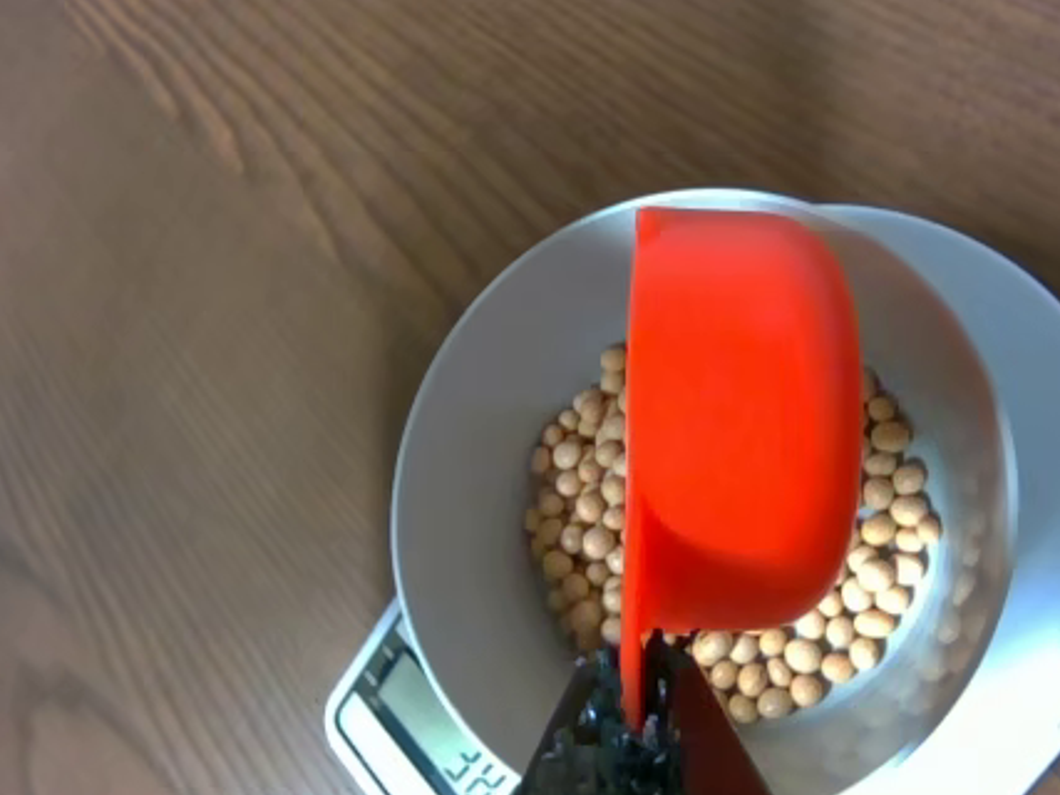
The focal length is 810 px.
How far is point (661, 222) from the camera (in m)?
0.106
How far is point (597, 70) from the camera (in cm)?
28.0
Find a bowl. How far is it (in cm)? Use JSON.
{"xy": [512, 366], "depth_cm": 18.5}
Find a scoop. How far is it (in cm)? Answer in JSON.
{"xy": [745, 411], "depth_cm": 9.3}
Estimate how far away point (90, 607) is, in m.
0.319
